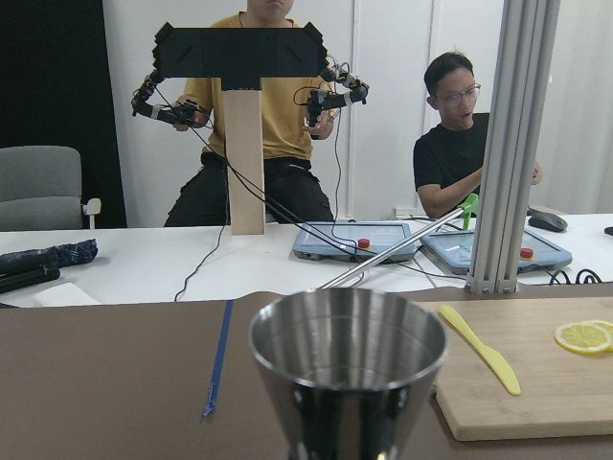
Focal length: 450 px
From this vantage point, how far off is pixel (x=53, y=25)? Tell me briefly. Around 2.06 m.
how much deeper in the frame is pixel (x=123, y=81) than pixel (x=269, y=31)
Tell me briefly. 1.19 m.
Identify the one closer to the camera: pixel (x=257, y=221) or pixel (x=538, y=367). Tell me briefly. Pixel (x=538, y=367) is the nearer one.
